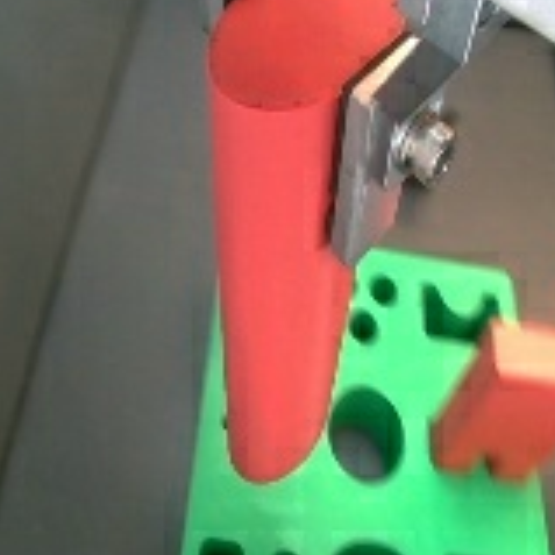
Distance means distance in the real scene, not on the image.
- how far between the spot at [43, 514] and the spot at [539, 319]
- 420 millimeters
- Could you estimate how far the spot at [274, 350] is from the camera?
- 189 millimeters
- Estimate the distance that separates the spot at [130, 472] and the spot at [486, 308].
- 289 millimeters
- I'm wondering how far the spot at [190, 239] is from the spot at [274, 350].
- 311 millimeters
